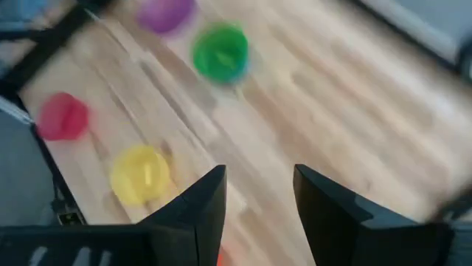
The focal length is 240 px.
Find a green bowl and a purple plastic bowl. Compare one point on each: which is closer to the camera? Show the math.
Green bowl: pixel (220, 49), depth ≈ 53.0 cm
Purple plastic bowl: pixel (163, 14), depth ≈ 59.9 cm
Depths: 53.0 < 59.9
Closer: green bowl
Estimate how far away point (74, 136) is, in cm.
58.3
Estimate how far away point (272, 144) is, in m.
0.467
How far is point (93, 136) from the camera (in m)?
0.582
